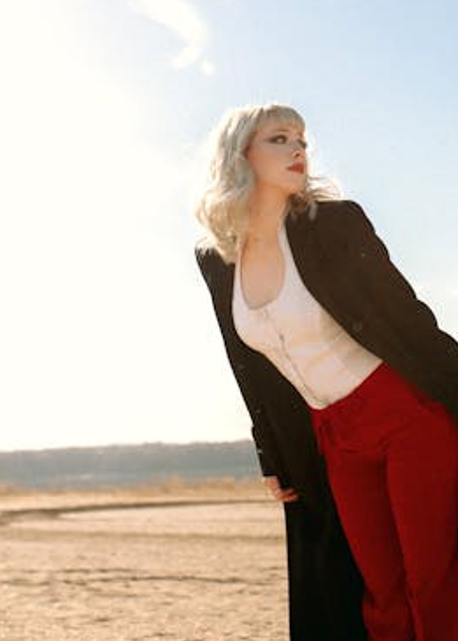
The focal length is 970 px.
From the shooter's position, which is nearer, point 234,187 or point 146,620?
point 234,187

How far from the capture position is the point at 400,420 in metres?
2.43

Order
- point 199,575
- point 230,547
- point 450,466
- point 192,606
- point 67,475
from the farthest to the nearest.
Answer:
1. point 67,475
2. point 230,547
3. point 199,575
4. point 192,606
5. point 450,466

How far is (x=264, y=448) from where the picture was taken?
2.88m

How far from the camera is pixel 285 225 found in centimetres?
266

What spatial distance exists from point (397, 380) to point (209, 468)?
67.5 meters

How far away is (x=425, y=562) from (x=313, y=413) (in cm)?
50

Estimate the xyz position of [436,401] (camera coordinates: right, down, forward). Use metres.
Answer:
(0.52, 0.20, 2.44)

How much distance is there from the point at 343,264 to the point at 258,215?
33 cm

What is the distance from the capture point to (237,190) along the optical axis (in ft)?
8.63

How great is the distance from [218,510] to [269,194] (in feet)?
60.6

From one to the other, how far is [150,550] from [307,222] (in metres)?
10.3

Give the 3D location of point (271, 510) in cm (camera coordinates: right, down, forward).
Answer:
(87, 383, 1984)

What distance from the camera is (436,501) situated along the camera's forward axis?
95.1 inches

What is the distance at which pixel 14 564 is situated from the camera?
1071 cm

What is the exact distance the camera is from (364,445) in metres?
2.49

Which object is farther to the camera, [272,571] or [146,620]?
[272,571]

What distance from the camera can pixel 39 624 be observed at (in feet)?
21.6

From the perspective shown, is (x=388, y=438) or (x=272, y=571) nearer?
(x=388, y=438)

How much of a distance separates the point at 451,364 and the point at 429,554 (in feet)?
1.56

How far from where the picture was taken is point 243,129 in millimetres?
2676

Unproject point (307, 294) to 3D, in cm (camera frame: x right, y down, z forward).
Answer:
(21, -7, 255)

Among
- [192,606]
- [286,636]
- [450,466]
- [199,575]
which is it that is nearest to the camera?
[450,466]
